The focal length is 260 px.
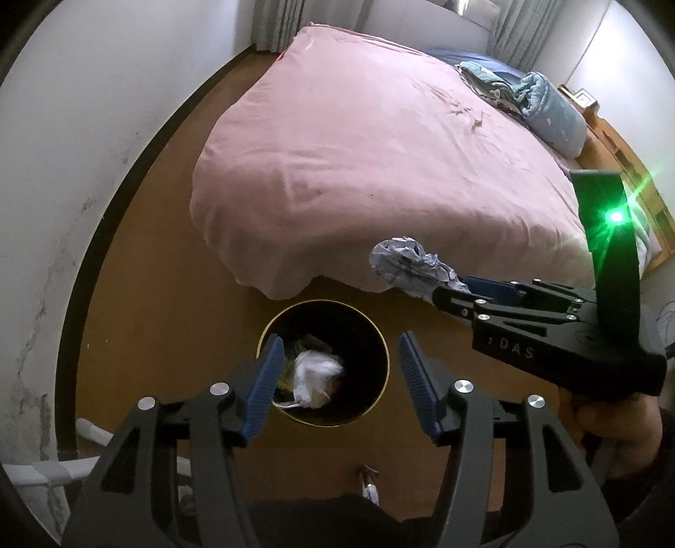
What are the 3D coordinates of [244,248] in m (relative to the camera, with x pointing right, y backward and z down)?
(-0.163, -0.428, -0.045)

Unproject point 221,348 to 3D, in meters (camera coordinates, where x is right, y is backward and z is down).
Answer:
(-0.304, -0.606, 0.192)

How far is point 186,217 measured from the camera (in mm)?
758

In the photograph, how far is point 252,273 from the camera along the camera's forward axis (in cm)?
48.7

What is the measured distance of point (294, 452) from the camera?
1.720ft

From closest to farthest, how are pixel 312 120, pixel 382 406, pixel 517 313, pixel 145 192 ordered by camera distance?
pixel 517 313, pixel 312 120, pixel 382 406, pixel 145 192

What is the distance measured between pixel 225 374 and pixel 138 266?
446 mm

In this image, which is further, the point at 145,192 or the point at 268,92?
the point at 145,192

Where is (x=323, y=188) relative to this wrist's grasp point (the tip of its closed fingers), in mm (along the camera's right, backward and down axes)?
(-24, -254, -168)

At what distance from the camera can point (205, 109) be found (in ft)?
3.588

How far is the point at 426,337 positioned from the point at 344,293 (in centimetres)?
28.5

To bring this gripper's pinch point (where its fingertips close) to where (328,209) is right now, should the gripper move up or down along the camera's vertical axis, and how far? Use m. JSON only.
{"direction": "up", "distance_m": 0.132}

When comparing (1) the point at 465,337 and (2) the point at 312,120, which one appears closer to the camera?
(2) the point at 312,120

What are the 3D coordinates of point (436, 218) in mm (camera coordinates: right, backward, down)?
(167, -416, -95)

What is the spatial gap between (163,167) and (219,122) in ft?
2.237

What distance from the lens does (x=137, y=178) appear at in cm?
76.2

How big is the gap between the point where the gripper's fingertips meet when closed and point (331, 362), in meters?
0.476

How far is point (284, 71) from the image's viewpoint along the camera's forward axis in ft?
1.978

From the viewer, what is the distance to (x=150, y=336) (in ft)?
1.854

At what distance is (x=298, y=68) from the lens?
25.16 inches

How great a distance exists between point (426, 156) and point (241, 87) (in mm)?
1470

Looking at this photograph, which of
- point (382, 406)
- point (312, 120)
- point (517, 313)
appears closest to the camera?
point (517, 313)

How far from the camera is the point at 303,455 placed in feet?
1.723

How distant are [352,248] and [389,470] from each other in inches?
23.15

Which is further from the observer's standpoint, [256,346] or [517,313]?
[256,346]

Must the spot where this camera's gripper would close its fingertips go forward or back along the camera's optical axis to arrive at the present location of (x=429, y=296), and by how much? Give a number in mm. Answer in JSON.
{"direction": "forward", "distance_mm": 64}

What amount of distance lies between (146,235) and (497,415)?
0.959m
